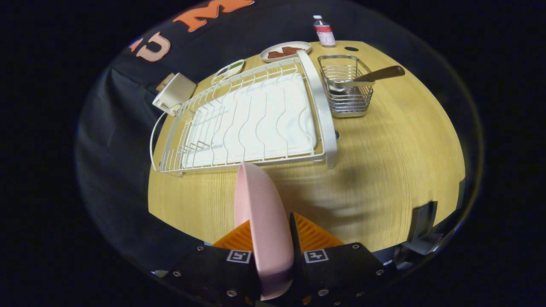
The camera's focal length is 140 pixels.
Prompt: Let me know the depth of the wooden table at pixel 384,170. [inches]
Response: 6.1 in or so.

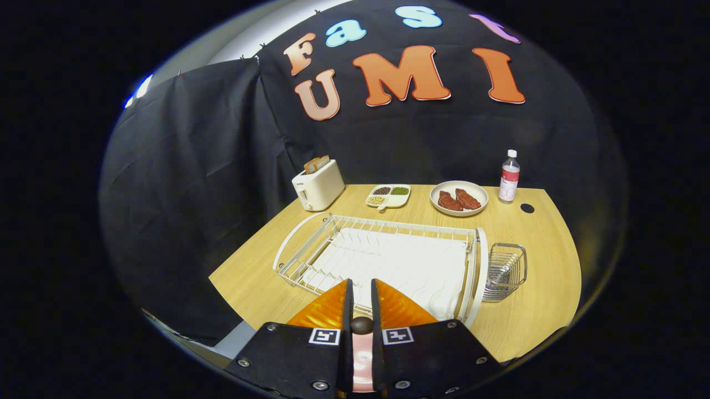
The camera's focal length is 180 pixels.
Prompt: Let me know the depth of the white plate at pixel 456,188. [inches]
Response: 22.4 in or so.

